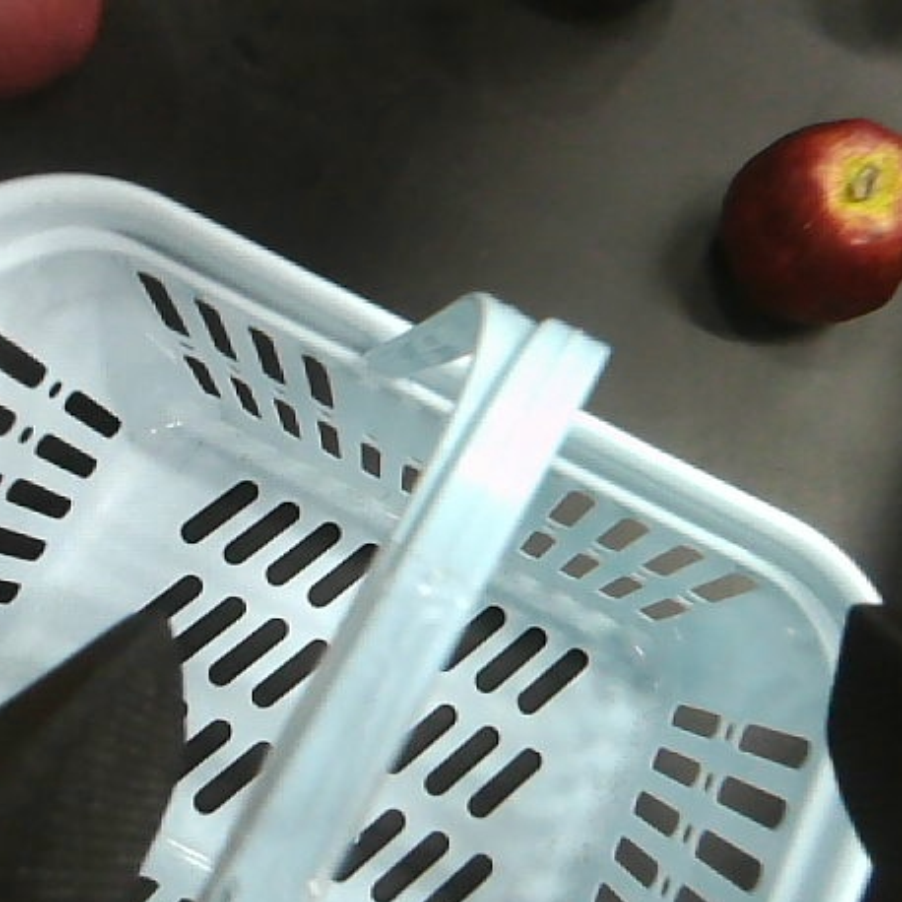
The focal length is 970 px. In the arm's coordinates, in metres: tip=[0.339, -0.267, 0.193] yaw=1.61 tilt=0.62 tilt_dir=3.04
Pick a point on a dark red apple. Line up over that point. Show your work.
Dark red apple: at (828, 217)
Where the gripper would land: (423, 666)
Error right in the image ≈ 0.136 m
Error up in the image ≈ 0.158 m
Image right, in the arm's axes = (cos(yaw), sin(yaw)) = (cos(1.61), sin(1.61)) = (-0.039, 0.999)
Image up, in the arm's axes = (-sin(yaw), cos(yaw)) = (-0.999, -0.039)
Move = error right * image right + error up * image up = 0.136 * (-0.039, 0.999) + 0.158 * (-0.999, -0.039) = (-0.163, 0.130) m
New position = tip + move = (0.339, -0.267) + (-0.163, 0.130) = (0.176, -0.137) m
Distance to move = sqrt((-0.163)^2 + 0.130^2) = 0.208 m
Lined up to begin with (within 0.02 m)? 0.208 >= 0.02, so no
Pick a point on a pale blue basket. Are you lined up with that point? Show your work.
Pale blue basket: at (83, 257)
Where the gripper would land: (423, 666)
Error right in the image ≈ -0.098 m
Error up in the image ≈ 0.106 m
Image right, in the arm's axes = (cos(yaw), sin(yaw)) = (cos(1.61), sin(1.61)) = (-0.039, 0.999)
Image up, in the arm's axes = (-sin(yaw), cos(yaw)) = (-0.999, -0.039)
Move = error right * image right + error up * image up = -0.098 * (-0.039, 0.999) + 0.106 * (-0.999, -0.039) = (-0.102, -0.102) m
New position = tip + move = (0.339, -0.267) + (-0.102, -0.102) = (0.237, -0.369) m
Distance to move = sqrt((-0.102)^2 + (-0.102)^2) = 0.144 m
Lined up (within 0.02 m)? 0.144 >= 0.02, so no
